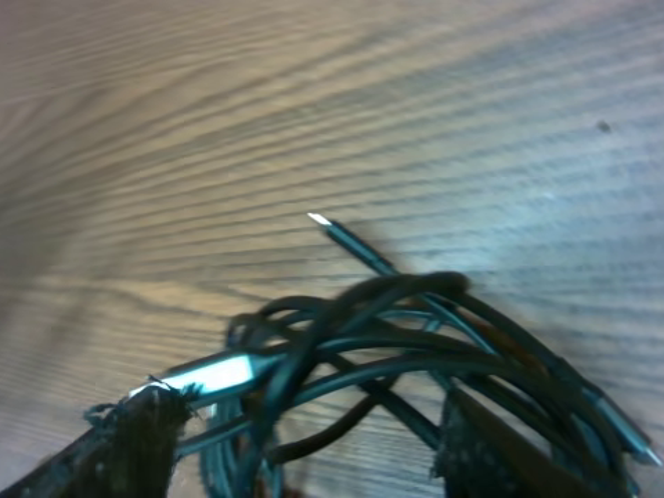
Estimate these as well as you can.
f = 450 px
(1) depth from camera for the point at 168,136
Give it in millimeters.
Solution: Looks like 248 mm.
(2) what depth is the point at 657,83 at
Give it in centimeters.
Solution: Close to 16.5 cm.
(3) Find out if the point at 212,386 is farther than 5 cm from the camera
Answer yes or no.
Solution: Yes
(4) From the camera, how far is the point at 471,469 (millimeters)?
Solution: Roughly 79 mm from the viewpoint.
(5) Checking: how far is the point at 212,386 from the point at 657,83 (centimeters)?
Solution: Around 18.3 cm, point to point.
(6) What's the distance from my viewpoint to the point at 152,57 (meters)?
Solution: Around 0.260 m.
